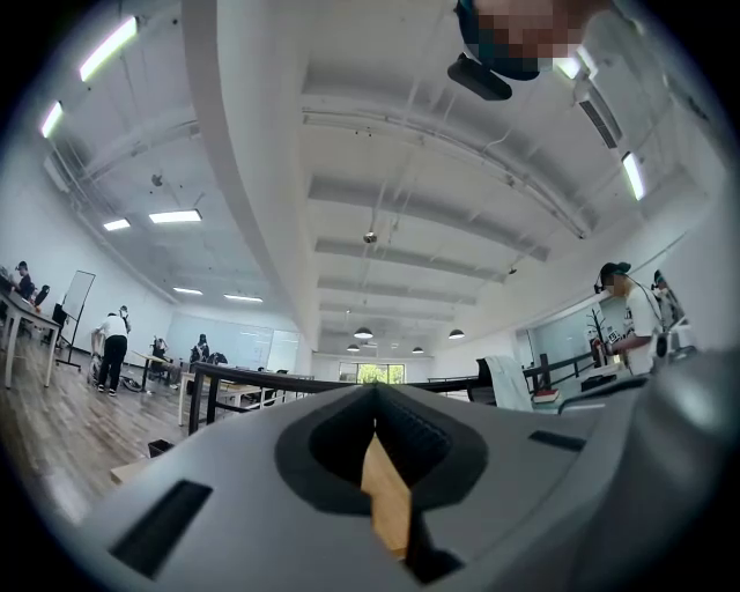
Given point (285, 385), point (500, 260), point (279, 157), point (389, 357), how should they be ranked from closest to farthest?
point (285, 385)
point (279, 157)
point (500, 260)
point (389, 357)

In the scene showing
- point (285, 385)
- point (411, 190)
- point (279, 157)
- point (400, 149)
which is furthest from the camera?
point (411, 190)

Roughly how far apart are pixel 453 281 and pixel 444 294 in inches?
28.96

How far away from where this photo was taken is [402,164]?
6.702 feet

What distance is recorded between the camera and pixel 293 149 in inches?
58.97

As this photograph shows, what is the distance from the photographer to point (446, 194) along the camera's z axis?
7.902 feet

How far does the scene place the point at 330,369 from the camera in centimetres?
619.5

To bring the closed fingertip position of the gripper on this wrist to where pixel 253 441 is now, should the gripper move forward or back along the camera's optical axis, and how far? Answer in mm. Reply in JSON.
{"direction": "back", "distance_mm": 59}

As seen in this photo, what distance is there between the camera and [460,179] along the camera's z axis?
2133mm

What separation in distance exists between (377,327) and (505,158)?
5800 millimetres

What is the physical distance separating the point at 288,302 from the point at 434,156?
9.784 feet

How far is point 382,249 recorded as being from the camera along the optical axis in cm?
371.9

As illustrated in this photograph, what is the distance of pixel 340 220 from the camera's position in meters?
3.037

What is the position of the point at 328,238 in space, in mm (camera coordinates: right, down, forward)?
(-863, -1215, 3499)

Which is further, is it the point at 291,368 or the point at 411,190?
the point at 291,368

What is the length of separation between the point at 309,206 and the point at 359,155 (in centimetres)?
115.9

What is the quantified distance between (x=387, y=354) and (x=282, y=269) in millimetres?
5226

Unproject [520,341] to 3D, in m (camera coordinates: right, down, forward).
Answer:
(5.012, 1.500, 4.665)

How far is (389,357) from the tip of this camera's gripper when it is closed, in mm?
6552

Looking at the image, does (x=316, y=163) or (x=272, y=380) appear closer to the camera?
(x=272, y=380)

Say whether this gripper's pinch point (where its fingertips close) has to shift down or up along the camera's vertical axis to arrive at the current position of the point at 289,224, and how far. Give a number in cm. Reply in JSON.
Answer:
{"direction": "up", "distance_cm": 95.5}

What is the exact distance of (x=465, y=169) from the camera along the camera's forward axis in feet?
6.478

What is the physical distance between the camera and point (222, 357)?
83.88 inches

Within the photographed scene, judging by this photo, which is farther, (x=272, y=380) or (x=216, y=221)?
(x=216, y=221)

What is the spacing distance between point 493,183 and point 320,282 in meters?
4.470

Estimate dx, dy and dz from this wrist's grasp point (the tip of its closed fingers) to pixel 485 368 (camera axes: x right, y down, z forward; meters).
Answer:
(0.760, 0.427, 0.890)

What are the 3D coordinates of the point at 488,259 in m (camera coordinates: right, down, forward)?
(2.908, -0.916, 3.777)
